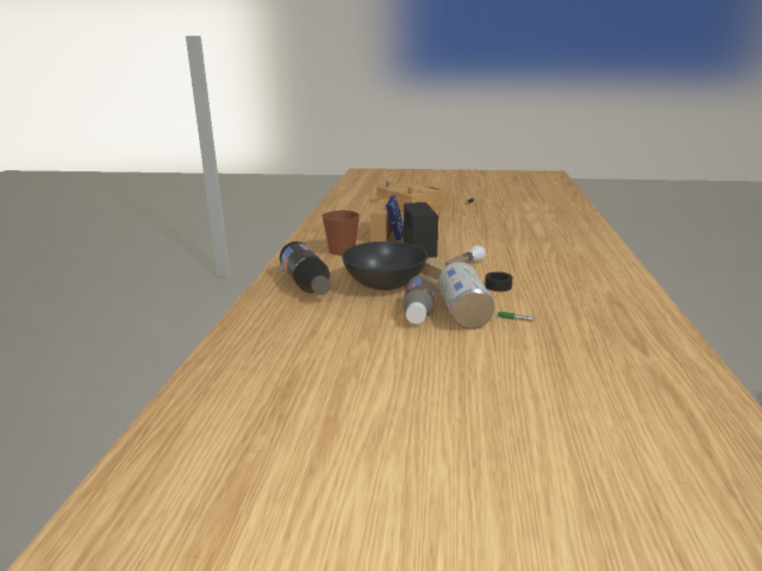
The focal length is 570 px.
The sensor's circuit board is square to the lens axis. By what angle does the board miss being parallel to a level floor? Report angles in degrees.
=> 67
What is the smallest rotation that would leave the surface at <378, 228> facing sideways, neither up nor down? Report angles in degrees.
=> 0
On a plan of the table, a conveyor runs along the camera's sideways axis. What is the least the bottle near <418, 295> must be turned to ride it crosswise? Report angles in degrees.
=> 8
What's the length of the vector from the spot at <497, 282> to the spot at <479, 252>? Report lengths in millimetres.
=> 136
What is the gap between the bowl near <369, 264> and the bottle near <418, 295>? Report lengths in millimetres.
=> 16
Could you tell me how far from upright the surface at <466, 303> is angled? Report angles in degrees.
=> 0
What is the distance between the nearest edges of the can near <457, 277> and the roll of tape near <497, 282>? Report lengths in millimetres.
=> 44
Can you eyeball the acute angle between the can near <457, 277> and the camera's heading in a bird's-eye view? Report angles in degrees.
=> 4
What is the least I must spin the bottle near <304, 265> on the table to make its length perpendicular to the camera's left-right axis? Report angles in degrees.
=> 24
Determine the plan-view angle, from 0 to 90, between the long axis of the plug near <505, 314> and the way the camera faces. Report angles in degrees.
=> 68
